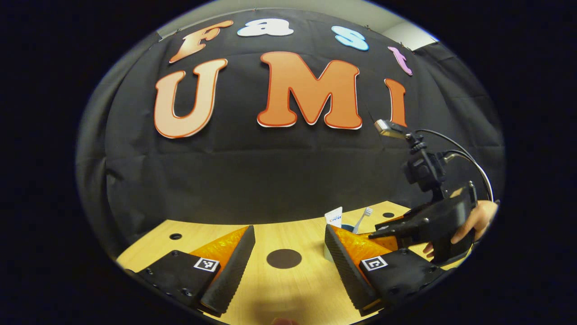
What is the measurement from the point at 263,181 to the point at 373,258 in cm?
45.3

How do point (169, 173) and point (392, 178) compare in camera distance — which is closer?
point (169, 173)

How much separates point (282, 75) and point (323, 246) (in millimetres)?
667

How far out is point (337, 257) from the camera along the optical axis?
3.67 inches

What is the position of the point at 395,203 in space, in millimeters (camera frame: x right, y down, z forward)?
(628, 248, 651)

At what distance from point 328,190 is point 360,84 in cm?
52.1

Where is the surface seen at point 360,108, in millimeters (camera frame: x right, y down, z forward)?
(285, -259, 475)

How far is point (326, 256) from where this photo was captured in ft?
1.090

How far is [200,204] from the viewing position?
472 mm

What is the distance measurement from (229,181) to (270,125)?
25.6 cm

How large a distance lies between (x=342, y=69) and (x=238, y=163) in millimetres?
575

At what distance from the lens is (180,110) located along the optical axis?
1.216 feet

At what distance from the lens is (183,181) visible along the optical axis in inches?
17.24

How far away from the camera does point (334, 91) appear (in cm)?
44.1

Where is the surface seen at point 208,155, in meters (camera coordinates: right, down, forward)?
(-0.269, -0.043, 0.434)

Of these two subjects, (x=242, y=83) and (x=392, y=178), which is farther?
(x=392, y=178)

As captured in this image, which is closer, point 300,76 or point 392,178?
point 300,76

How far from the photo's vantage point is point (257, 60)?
14.92 inches

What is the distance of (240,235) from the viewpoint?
0.118 m

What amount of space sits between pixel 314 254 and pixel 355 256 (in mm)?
369

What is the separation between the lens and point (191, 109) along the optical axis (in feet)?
1.243
